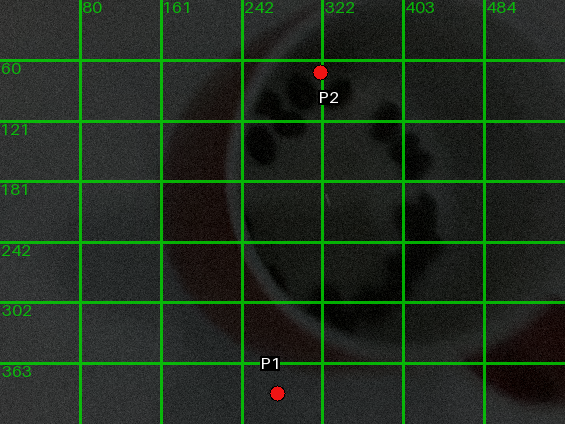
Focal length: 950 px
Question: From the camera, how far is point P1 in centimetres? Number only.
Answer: 28.4

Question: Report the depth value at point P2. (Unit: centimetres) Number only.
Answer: 29.1

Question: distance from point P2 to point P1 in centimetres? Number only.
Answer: 9.8

